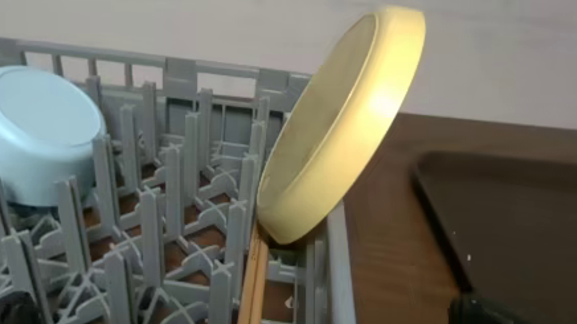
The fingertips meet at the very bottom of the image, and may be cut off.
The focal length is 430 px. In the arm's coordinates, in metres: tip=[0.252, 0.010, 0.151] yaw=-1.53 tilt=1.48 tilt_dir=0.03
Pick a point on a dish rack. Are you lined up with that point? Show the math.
Dish rack: at (125, 259)
Going straight down, the gripper lands: below the picture
Offset right in the picture ≈ -0.050 m
Offset up in the picture ≈ 0.093 m
Picture right, in the arm's axes = (cos(yaw), sin(yaw)) = (cos(-1.53), sin(-1.53)) = (0.041, -0.999)
Picture up, in the arm's axes = (-sin(yaw), cos(yaw)) = (0.999, 0.041)
Move = offset right * picture right + offset up * picture up = -0.050 * (0.041, -0.999) + 0.093 * (0.999, 0.041) = (0.091, 0.054) m
Goal = tip + move = (0.252, 0.010) + (0.091, 0.054) = (0.343, 0.064) m
Distance to move = sqrt(0.091^2 + 0.054^2) = 0.106 m
Lined up (within 0.02 m)? 0.106 >= 0.02, so no
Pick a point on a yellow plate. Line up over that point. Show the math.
Yellow plate: at (351, 99)
Going straight down, the gripper lands: below the picture
Offset right in the picture ≈ 0.060 m
Offset up in the picture ≈ 0.151 m
Picture right, in the arm's axes = (cos(yaw), sin(yaw)) = (cos(-1.53), sin(-1.53)) = (0.041, -0.999)
Picture up, in the arm's axes = (-sin(yaw), cos(yaw)) = (0.999, 0.041)
Move = offset right * picture right + offset up * picture up = 0.060 * (0.041, -0.999) + 0.151 * (0.999, 0.041) = (0.153, -0.054) m
Goal = tip + move = (0.252, 0.010) + (0.153, -0.054) = (0.405, -0.044) m
Distance to move = sqrt(0.153^2 + (-0.054)^2) = 0.162 m
Lined up before the move (within 0.02 m)? 0.162 >= 0.02, so no
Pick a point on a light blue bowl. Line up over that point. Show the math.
Light blue bowl: at (24, 123)
Going straight down, the gripper lands: below the picture
Offset right in the picture ≈ -0.148 m
Offset up in the picture ≈ 0.212 m
Picture right, in the arm's axes = (cos(yaw), sin(yaw)) = (cos(-1.53), sin(-1.53)) = (0.041, -0.999)
Picture up, in the arm's axes = (-sin(yaw), cos(yaw)) = (0.999, 0.041)
Move = offset right * picture right + offset up * picture up = -0.148 * (0.041, -0.999) + 0.212 * (0.999, 0.041) = (0.206, 0.157) m
Goal = tip + move = (0.252, 0.010) + (0.206, 0.157) = (0.458, 0.167) m
Distance to move = sqrt(0.206^2 + 0.157^2) = 0.259 m
Lined up before the move (within 0.02 m)? 0.259 >= 0.02, so no
